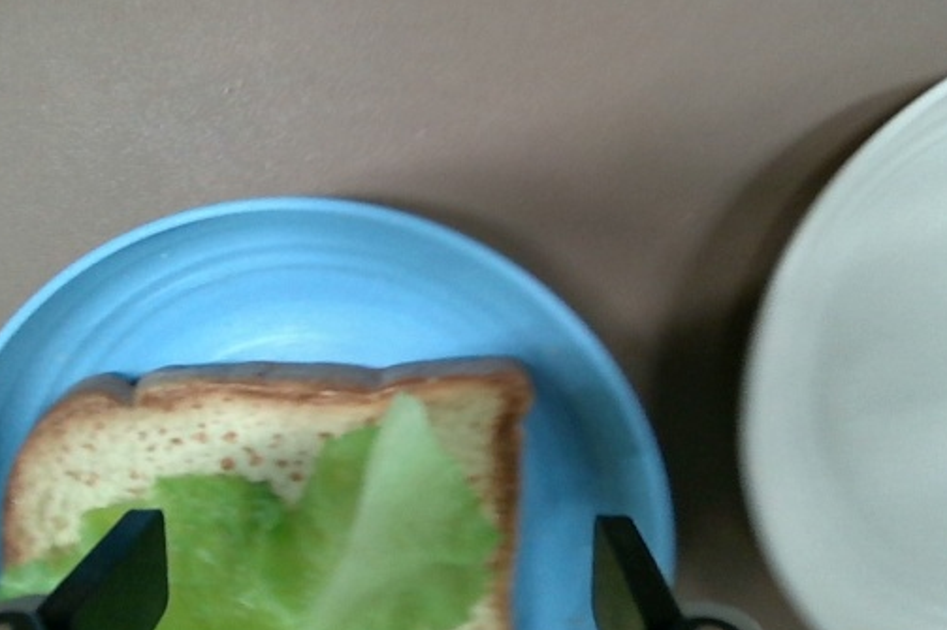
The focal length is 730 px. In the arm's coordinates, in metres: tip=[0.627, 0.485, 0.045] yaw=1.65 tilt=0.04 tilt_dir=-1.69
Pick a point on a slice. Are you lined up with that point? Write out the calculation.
Slice: at (256, 422)
Going straight down, the gripper lands at: (397, 486)
Error right in the picture ≈ -0.037 m
Error up in the picture ≈ 0.016 m
Picture right, in the arm's axes = (cos(yaw), sin(yaw)) = (cos(1.65), sin(1.65)) = (-0.079, 0.997)
Picture up, in the arm's axes = (-sin(yaw), cos(yaw)) = (-0.997, -0.079)
Move = error right · picture right + error up · picture up = -0.037 · (-0.079, 0.997) + 0.016 · (-0.997, -0.079) = (-0.013, -0.038) m
Goal = tip + move = (0.627, 0.485) + (-0.013, -0.038) = (0.614, 0.447) m
Distance to move = √((-0.013)² + (-0.038)²) = 0.040 m
Lined up (within 0.02 m)? 0.040 ≥ 0.02, so no
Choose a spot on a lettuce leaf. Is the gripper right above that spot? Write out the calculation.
Lettuce leaf: at (311, 606)
Going straight down, the gripper lands at: (397, 486)
Error right in the picture ≈ -0.020 m
Error up in the picture ≈ -0.025 m
Picture right, in the arm's axes = (cos(yaw), sin(yaw)) = (cos(1.65), sin(1.65)) = (-0.079, 0.997)
Picture up, in the arm's axes = (-sin(yaw), cos(yaw)) = (-0.997, -0.079)
Move = error right · picture right + error up · picture up = -0.020 · (-0.079, 0.997) + (-0.025) · (-0.997, -0.079) = (0.027, -0.018) m
Goal = tip + move = (0.627, 0.485) + (0.027, -0.018) = (0.654, 0.467) m
Distance to move = √(0.027² + (-0.018)²) = 0.032 m
Lined up (within 0.02 m)? 0.032 ≥ 0.02, so no
